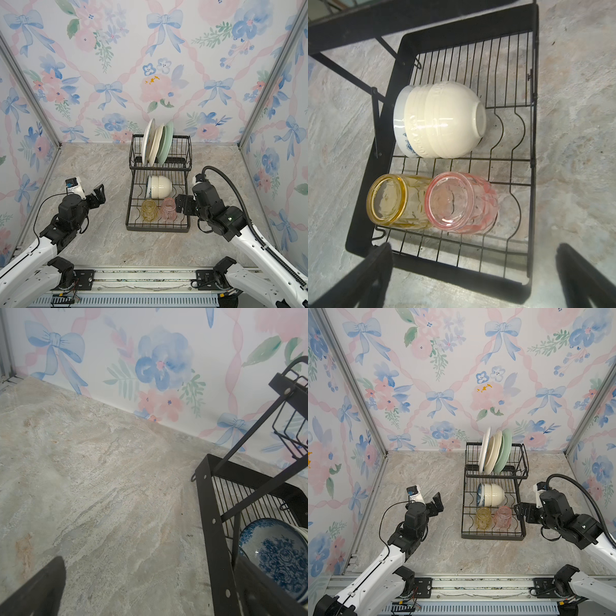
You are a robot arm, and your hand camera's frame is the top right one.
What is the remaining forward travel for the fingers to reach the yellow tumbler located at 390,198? 4.6 in
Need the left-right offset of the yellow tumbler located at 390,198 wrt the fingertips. 4.2 in to the left
